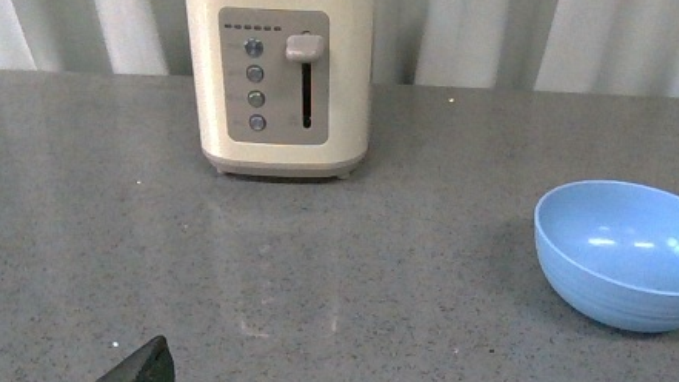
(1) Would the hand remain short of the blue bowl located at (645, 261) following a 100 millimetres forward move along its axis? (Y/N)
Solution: Y.
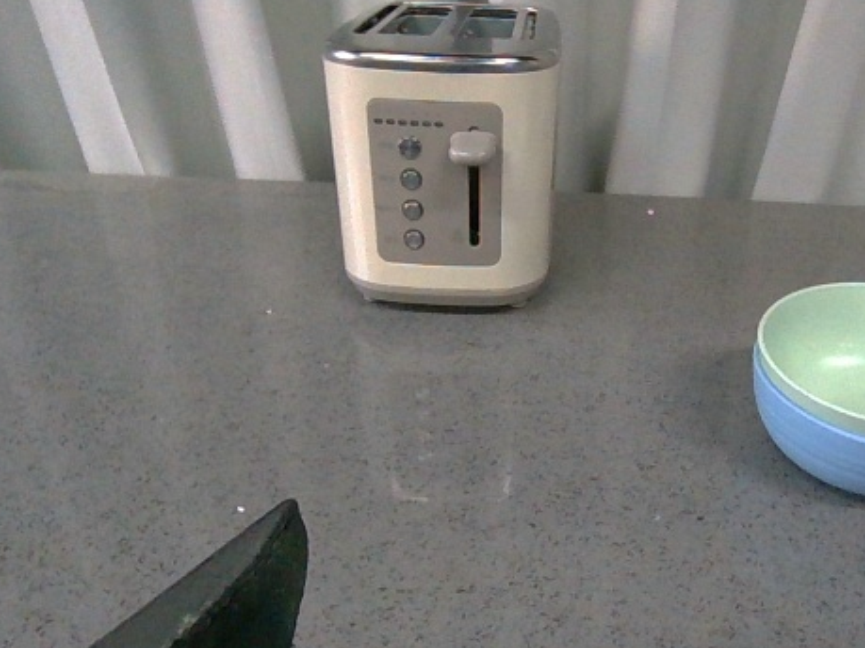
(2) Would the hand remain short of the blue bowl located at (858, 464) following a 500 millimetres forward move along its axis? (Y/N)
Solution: N.
